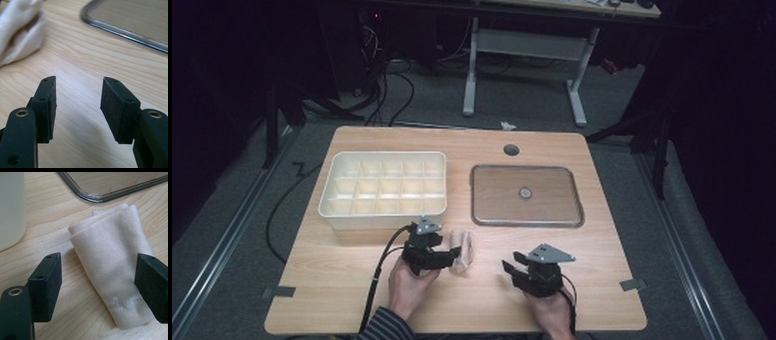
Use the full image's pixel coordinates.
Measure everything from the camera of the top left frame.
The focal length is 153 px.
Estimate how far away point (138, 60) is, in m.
0.15
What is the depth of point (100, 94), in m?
0.14
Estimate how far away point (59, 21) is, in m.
0.21
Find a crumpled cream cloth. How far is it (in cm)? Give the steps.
Location: (12, 36)
Opposite edges: (2, 13), (19, 59)
Apparent size = √((19 - 2)² + (59 - 13)²) = 49 px
Real size ≈ 4.7 cm
Depth = focal length · real size / apparent size = 153 · 4.7 / 49 = 14.7 cm
